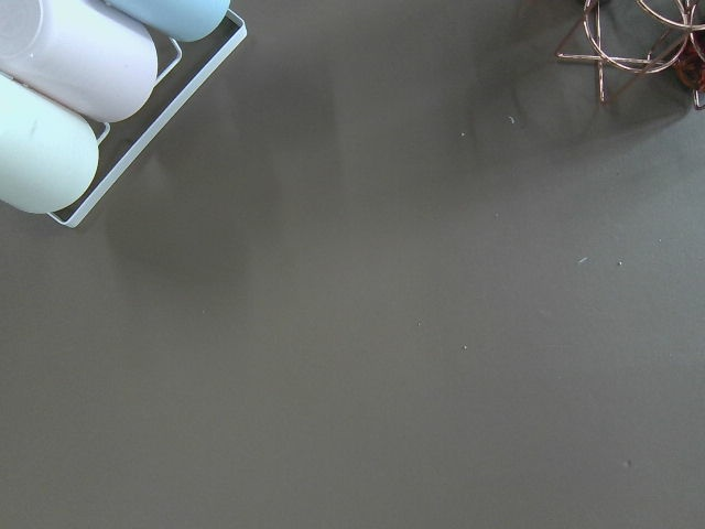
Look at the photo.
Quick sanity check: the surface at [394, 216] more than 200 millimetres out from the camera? Yep
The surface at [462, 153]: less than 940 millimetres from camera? Yep
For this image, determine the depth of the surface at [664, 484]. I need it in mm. Approx. 416 millimetres
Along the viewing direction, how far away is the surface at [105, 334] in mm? Approx. 409 millimetres
